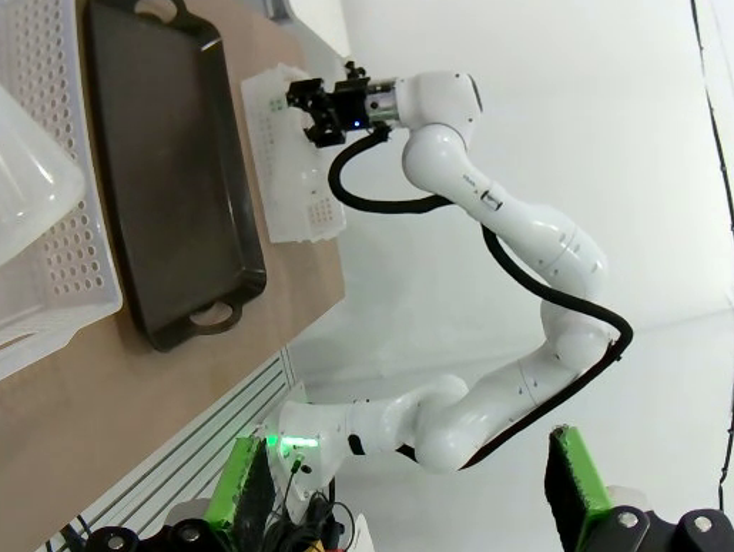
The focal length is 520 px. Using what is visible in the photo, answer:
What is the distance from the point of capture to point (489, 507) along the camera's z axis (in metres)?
1.81

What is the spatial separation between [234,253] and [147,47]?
299 millimetres

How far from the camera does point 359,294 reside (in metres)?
1.88

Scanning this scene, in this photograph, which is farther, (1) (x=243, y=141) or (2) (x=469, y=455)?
(2) (x=469, y=455)

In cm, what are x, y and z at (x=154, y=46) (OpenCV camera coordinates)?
(-26.0, -27.9, 55.3)

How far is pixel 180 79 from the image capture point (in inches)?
23.84

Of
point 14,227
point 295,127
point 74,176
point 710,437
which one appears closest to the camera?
point 14,227

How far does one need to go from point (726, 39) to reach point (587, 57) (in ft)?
1.74

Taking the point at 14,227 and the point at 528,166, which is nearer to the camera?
the point at 14,227

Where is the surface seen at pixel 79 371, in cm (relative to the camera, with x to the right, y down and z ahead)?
(-24.9, 8.1, 39.5)

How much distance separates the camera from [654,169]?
58.20 inches

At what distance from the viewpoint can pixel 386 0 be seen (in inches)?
62.56

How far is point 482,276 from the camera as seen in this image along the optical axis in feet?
5.68

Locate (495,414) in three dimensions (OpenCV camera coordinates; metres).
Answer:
(0.233, 0.252, 0.903)

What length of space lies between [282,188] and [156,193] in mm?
286

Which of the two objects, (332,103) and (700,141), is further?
(700,141)

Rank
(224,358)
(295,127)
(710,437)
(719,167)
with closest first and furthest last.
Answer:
(224,358), (295,127), (719,167), (710,437)

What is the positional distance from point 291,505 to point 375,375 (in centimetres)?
89.7

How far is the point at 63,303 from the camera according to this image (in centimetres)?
36.3

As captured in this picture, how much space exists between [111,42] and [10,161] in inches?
11.12

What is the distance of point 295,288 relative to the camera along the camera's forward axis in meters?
0.89

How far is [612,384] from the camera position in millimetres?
1658

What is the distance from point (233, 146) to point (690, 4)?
1.60 m
